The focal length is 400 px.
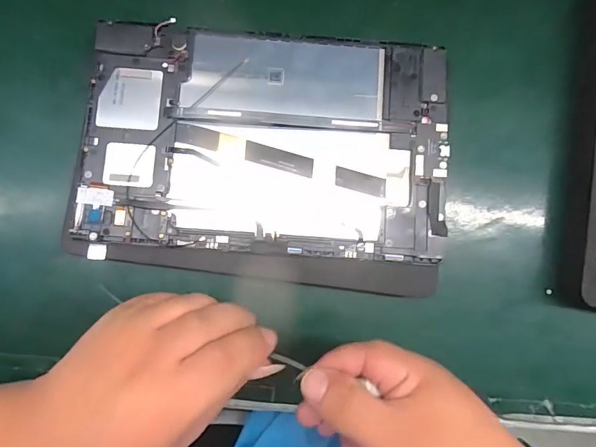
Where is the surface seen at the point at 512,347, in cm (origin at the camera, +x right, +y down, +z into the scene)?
(14.5, 8.4, 29.1)

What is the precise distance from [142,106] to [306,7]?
15.1 centimetres

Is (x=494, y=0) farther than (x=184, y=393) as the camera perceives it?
Yes

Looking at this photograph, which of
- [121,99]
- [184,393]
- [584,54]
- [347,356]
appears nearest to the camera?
[184,393]

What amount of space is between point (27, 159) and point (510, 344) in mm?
358

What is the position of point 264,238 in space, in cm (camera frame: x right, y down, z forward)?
(-2.3, 0.9, 26.0)

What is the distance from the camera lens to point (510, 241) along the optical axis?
30.1 cm

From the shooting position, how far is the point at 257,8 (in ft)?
0.978

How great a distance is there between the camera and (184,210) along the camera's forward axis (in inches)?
10.15

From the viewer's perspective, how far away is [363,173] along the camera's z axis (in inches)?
10.72

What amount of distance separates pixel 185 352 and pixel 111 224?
113 mm

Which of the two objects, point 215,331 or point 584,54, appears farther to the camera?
point 584,54

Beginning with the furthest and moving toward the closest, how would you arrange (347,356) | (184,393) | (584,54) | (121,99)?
(584,54)
(121,99)
(347,356)
(184,393)

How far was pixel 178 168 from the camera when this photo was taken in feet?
0.852

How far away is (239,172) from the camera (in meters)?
0.262

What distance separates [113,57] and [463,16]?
0.854 feet

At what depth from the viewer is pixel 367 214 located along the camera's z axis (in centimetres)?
27.0

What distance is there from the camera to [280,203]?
263 millimetres

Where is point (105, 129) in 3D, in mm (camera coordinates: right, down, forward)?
(-128, -63, 254)

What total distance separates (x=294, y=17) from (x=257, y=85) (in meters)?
0.079

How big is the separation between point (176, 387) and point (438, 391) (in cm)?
12.1

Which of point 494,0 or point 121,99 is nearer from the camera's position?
point 121,99

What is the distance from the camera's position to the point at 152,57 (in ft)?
0.855
